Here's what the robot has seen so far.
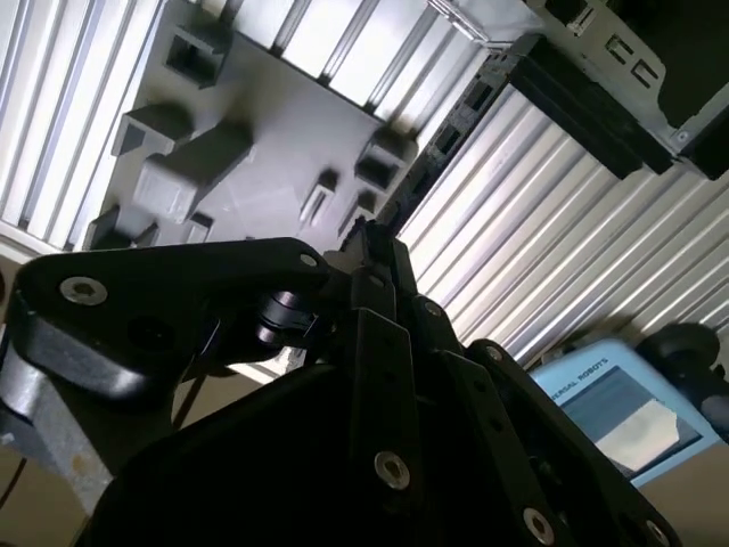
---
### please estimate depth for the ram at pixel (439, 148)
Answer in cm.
15.9cm.

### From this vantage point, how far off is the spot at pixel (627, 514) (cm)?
7.6cm.

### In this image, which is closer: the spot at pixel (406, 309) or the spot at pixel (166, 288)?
The spot at pixel (166, 288).

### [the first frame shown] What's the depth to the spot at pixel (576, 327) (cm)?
43.8cm.

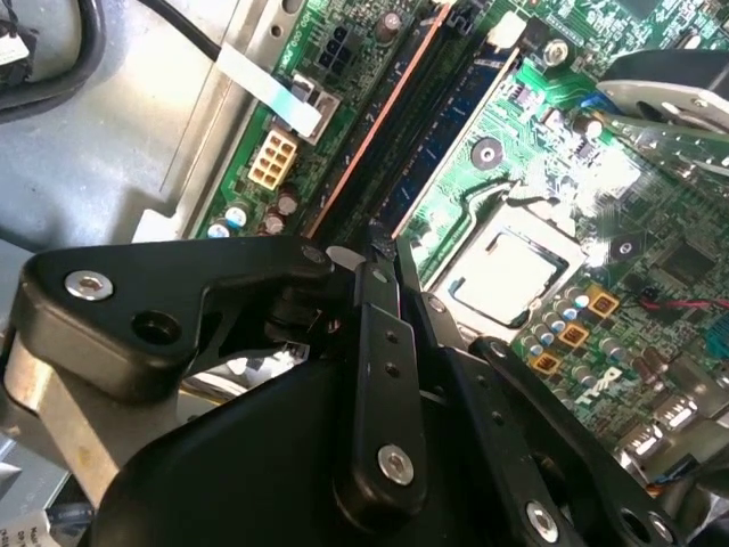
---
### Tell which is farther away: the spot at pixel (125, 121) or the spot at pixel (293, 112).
The spot at pixel (125, 121).

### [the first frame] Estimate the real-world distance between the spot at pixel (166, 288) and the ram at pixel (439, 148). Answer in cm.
11.0cm.

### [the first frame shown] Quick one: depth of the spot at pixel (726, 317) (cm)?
43.2cm.

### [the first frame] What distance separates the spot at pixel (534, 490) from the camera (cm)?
6.8cm.

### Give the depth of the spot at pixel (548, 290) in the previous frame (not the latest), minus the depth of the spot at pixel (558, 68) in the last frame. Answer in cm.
26.2cm.

